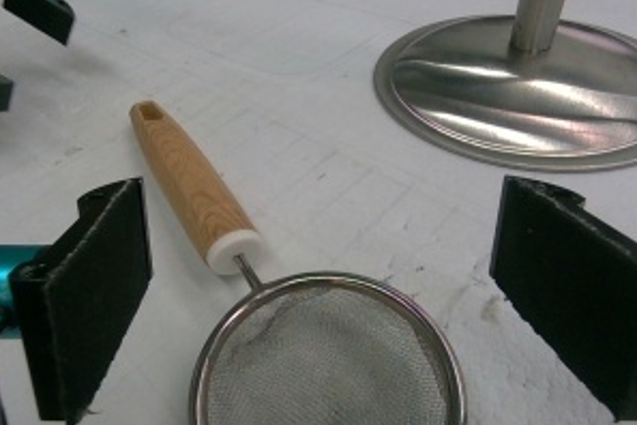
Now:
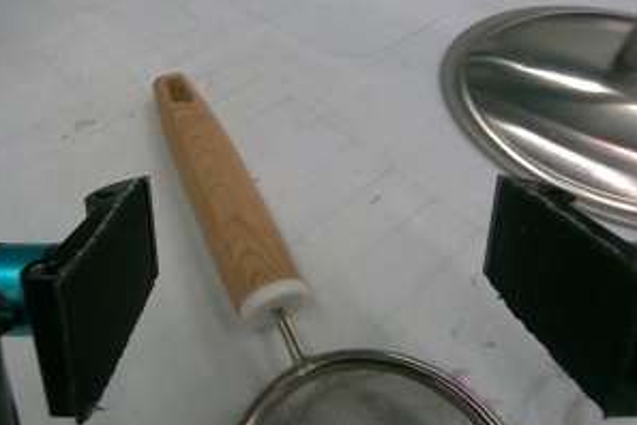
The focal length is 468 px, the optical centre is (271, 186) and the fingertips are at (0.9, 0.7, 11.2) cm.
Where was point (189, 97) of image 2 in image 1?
[160, 116]
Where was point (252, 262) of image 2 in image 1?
[214, 221]
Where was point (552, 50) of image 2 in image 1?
[458, 46]
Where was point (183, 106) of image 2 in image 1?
[154, 122]
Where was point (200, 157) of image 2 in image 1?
[169, 155]
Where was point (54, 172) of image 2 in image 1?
[49, 190]
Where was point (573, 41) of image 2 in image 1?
[474, 37]
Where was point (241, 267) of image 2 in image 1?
[205, 226]
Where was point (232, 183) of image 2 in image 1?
[196, 169]
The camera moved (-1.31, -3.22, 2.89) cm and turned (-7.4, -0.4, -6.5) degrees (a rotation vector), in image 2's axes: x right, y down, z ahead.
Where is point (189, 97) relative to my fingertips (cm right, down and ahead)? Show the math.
Match in image 1: (160, 116)
Lens distortion: small
With the camera's turn undone = (160, 116) rotated by (7.4, 0.4, 6.5) degrees = (173, 40)
Disparity in y = 40 - 97 = -57 px
Pixels from centre = 40 - 186 = -146 px
Depth = (focal length * move down - pixels from centre * move ahead) / disparity = (468 * (-3.22) - (-146) * 2.89) / (-57) = (-1506.96 - (-421.94)) / (-57) = -1085.02 / (-57) = 19.0 cm
Right of the camera = (x - centre x) * depth / focal length = (189 - 271) * 19.0 / 468 = -3.3 cm
Down from the camera = (y - centre y) * depth / focal length = (97 - 186) * 19.0 / 468 = -3.6 cm
From the fingertips = (right, down, depth) - fingertips = (-3.3, -3.6, 19.0) - (0.9, 0.7, 11.2) = (-4.2, -4.3, 7.8) cm
Would the fingertips close on that exact spot? no
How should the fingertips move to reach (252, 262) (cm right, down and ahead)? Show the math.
Match in image 1: (214, 221)
Lens distortion: small
With the camera's turn undone = (214, 221) rotated by (7.4, 0.4, 6.5) degrees = (217, 154)
Disparity in y = 154 - 262 = -108 px
Pixels from centre = 154 - 186 = -32 px
Depth = (focal length * move down - pixels from centre * move ahead) / disparity = (468 * (-3.22) - (-32) * 2.89) / (-108) = (-1506.96 - (-92.48)) / (-108) = -1414.48 / (-108) = 13.1 cm
Right of the camera = (x - centre x) * depth / focal length = (252 - 271) * 13.1 / 468 = -0.5 cm
Down from the camera = (y - centre y) * depth / focal length = (262 - 186) * 13.1 / 468 = 2.1 cm
From the fingertips = (right, down, depth) - fingertips = (-0.5, 2.1, 13.1) - (0.9, 0.7, 11.2) = (-1.4, 1.4, 1.9) cm
Would the fingertips close on that exact spot? no
